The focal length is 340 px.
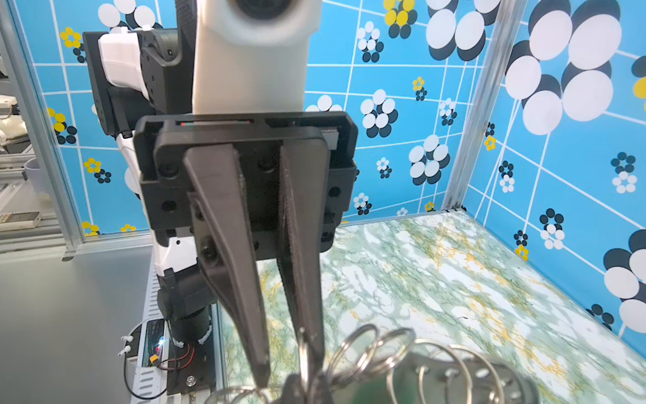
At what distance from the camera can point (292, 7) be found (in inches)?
4.24

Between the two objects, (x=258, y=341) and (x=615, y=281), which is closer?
(x=258, y=341)

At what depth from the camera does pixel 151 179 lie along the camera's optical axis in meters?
0.153

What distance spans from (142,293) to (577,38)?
0.999 meters

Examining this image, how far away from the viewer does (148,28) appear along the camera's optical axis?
0.605 meters

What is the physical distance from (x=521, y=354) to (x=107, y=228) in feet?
2.858

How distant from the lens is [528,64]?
83.0cm

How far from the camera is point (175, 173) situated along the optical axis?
0.148 metres

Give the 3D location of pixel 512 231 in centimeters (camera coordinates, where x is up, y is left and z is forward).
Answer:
(-7.2, -48.5, 90.6)

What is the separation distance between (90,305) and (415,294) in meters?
0.625

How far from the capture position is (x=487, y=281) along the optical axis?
76.2 centimetres

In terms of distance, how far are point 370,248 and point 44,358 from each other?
647 mm

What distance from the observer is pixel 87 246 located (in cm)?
71.4

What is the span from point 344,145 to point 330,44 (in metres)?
0.637

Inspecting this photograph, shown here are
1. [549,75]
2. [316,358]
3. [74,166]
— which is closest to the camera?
[316,358]

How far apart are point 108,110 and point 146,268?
36.5 cm

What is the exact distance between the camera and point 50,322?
1.804ft

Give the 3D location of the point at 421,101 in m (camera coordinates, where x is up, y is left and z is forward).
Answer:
(0.244, -0.252, 0.885)

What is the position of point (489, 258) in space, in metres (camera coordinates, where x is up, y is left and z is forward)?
(-0.126, -0.391, 0.828)

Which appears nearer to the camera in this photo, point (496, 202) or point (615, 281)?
point (615, 281)

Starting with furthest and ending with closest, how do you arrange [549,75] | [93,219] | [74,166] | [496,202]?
[496,202] → [549,75] → [93,219] → [74,166]

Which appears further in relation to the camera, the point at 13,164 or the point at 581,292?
the point at 13,164

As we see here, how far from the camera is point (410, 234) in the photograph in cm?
88.1
